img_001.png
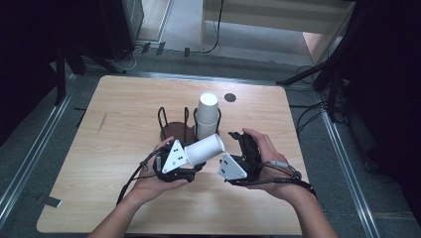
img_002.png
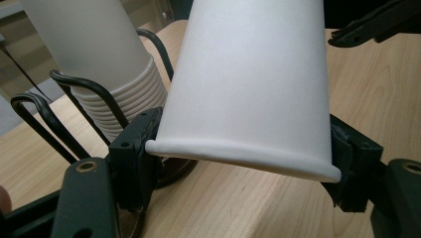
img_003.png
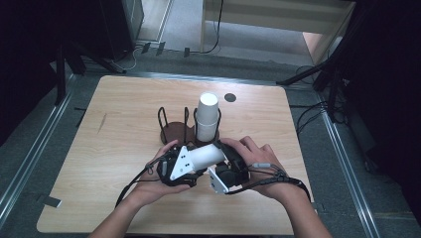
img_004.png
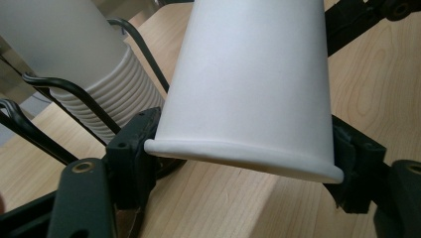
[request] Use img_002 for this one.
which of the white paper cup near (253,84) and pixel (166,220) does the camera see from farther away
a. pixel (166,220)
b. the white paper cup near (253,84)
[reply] a. pixel (166,220)
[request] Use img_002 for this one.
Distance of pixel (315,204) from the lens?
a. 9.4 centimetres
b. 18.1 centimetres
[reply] b. 18.1 centimetres
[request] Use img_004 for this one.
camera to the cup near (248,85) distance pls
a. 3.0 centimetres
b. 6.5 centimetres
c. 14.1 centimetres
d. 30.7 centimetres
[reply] b. 6.5 centimetres
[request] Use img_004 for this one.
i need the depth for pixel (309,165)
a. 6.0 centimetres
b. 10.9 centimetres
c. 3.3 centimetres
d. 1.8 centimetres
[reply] a. 6.0 centimetres
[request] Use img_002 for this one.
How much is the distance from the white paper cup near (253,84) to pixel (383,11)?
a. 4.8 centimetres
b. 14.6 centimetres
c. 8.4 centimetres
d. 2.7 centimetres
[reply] c. 8.4 centimetres
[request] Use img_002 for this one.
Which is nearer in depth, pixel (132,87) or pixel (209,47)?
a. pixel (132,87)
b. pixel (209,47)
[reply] b. pixel (209,47)
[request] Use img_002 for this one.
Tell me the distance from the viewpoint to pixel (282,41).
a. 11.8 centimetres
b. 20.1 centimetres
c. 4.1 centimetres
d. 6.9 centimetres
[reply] d. 6.9 centimetres
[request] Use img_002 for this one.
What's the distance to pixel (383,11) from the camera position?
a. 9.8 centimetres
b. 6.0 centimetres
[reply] a. 9.8 centimetres
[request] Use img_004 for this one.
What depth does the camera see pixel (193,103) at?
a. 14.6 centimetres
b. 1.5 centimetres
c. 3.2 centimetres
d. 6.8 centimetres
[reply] d. 6.8 centimetres
